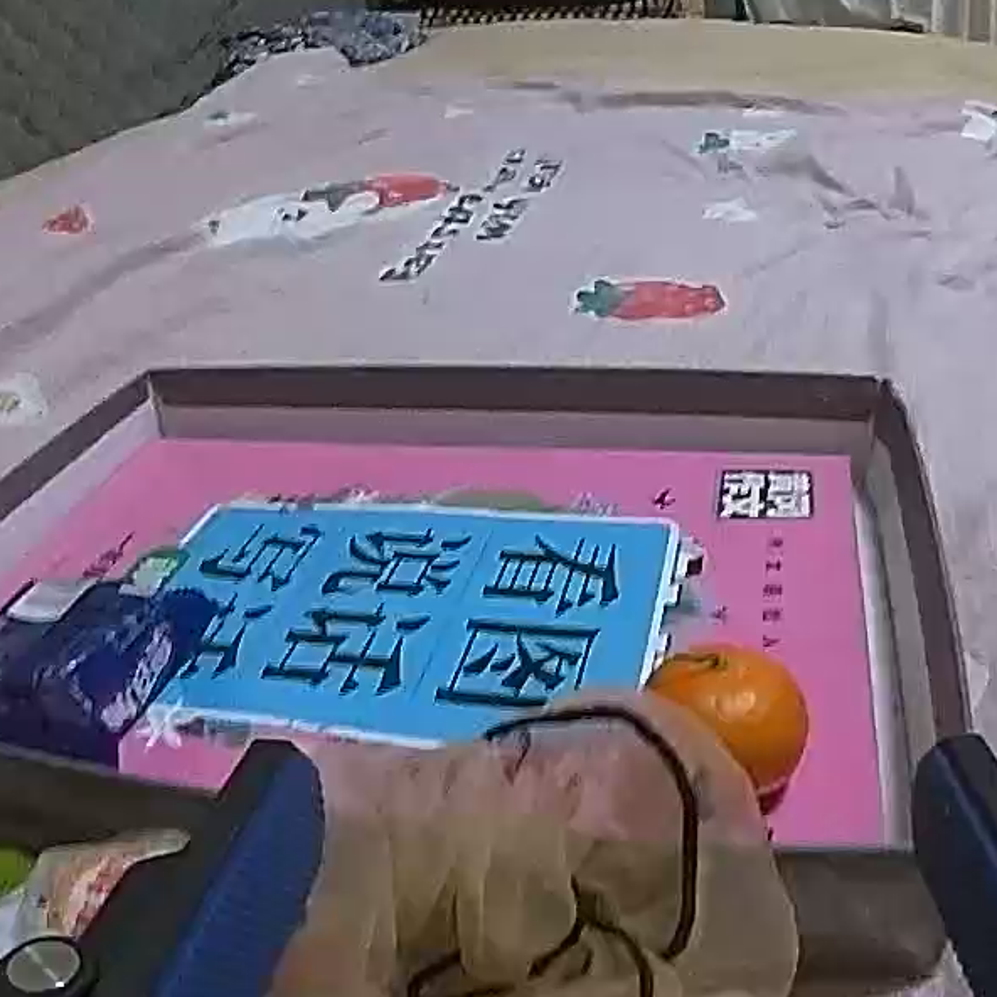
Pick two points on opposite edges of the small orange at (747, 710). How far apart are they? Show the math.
True span ≈ 3.4 cm
Edges: (690, 650), (798, 764)
Span in pixels = √((798 − 690)² + (764 − 650)²) = 157 px
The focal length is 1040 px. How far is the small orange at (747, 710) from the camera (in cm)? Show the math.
Distance from the camera = focal length × true span ÷ span in pixels = 1040 × 3.4 ÷ 157 = 22.5 cm
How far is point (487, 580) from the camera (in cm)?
30.9
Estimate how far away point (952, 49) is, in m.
1.401
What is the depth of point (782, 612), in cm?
28.7
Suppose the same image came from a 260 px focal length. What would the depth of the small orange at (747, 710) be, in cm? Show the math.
Distance from the camera = focal length × true span ÷ span in pixels = 260 × 3.4 ÷ 157 = 5.6 cm
